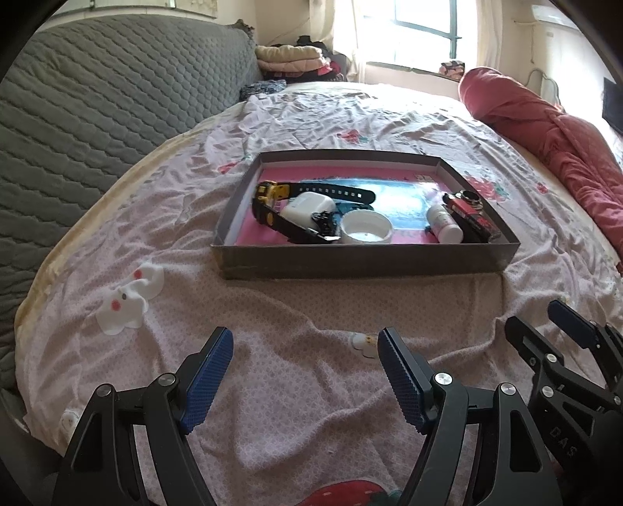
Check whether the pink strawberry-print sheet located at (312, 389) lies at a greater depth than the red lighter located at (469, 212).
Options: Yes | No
No
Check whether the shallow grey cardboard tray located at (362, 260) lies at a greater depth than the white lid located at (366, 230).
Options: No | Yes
No
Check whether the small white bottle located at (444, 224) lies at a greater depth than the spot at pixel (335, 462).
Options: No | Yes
Yes
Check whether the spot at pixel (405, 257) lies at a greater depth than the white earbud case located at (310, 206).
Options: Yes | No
No
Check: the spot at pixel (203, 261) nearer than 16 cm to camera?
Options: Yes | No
No
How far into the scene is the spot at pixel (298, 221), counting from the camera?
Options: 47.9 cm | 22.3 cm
22.3 cm
